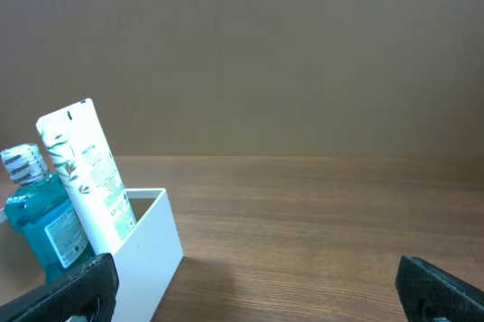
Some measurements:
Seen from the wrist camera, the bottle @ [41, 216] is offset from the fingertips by 9 in left.
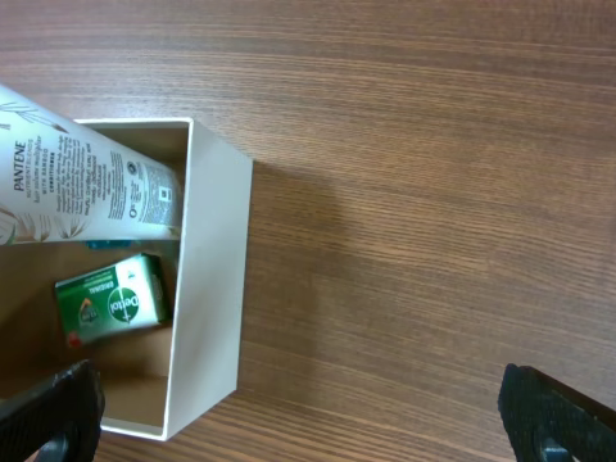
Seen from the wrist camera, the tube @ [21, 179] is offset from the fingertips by 5 in left.
